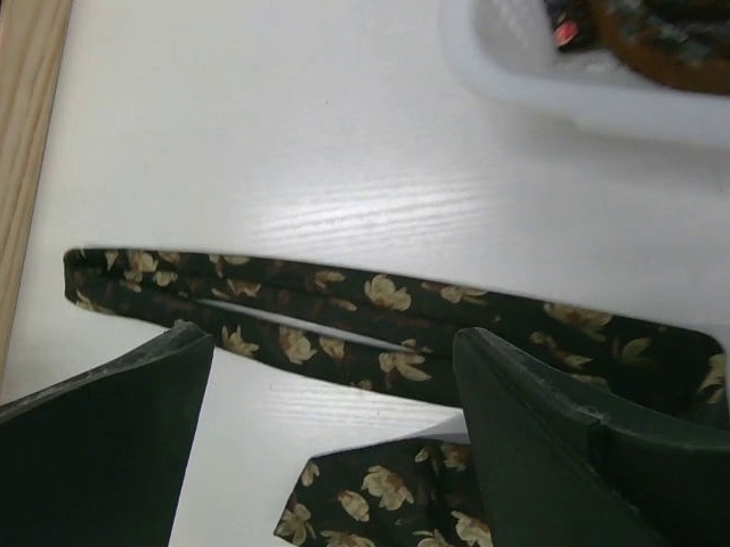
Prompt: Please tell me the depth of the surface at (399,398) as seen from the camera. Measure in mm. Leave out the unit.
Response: 322

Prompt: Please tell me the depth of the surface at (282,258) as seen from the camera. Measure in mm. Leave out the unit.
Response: 338

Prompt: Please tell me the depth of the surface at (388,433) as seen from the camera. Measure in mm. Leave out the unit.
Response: 326

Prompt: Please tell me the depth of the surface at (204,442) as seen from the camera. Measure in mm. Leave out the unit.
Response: 367

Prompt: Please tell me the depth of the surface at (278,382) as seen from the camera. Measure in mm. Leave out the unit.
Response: 346

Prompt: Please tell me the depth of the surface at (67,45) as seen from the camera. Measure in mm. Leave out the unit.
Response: 377

